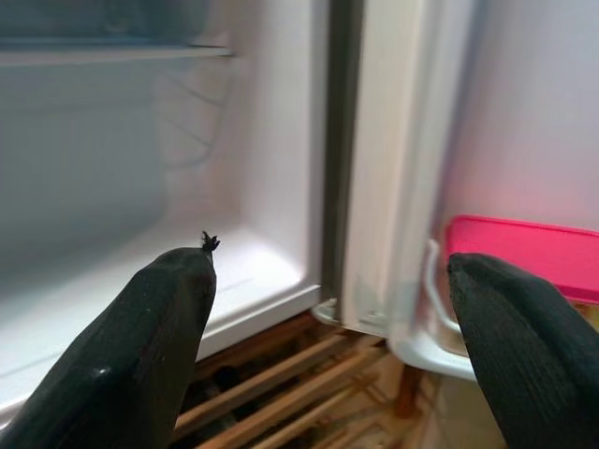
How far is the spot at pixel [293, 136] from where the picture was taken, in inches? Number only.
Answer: 12.4
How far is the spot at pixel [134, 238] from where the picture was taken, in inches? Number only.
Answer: 16.5
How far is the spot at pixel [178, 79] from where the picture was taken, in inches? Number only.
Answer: 15.7
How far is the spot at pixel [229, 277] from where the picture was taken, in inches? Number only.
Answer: 14.5
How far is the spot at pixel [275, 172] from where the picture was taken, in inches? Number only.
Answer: 14.1
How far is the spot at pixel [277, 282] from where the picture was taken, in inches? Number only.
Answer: 14.2
